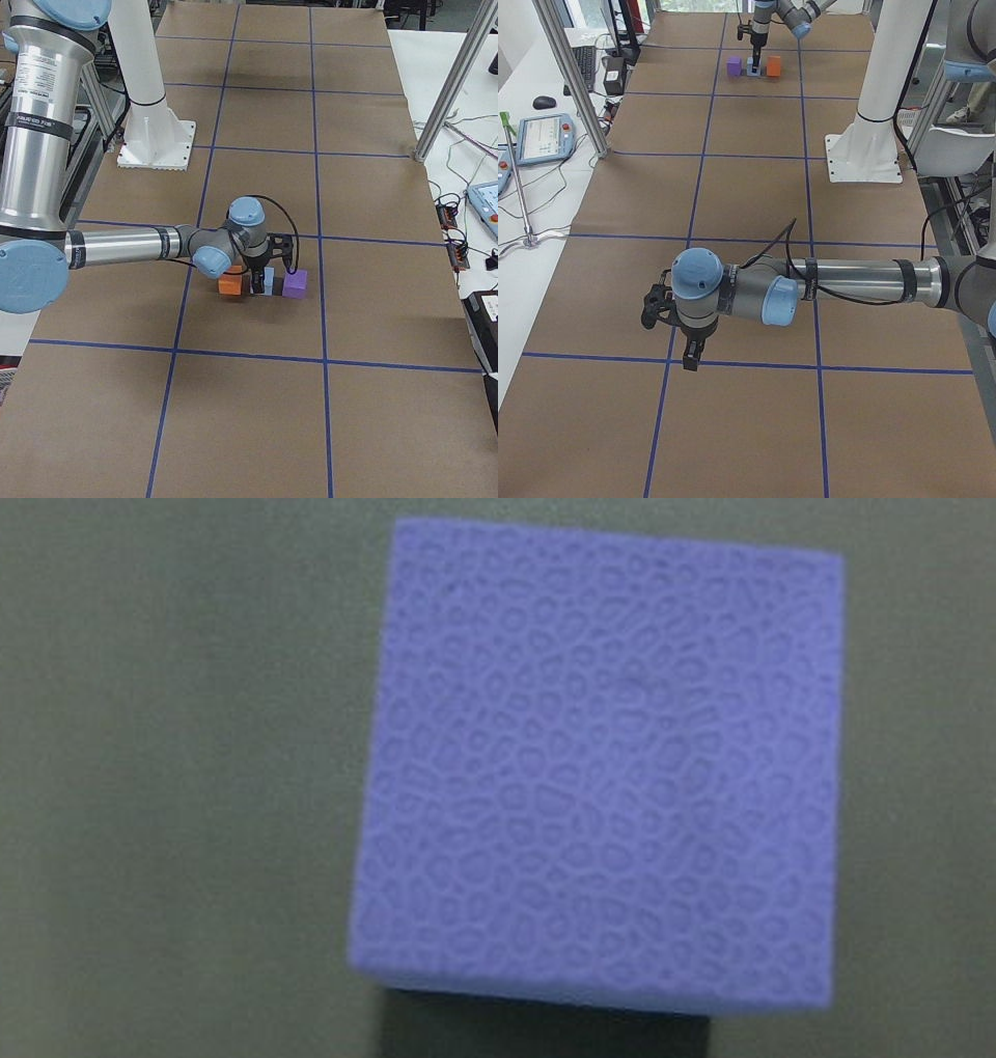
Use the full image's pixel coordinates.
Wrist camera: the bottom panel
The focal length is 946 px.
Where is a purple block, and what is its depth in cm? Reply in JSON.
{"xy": [605, 769], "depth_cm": 12.0}
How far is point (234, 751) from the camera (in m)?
0.18
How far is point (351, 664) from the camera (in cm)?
18.6
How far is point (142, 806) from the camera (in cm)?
18.2
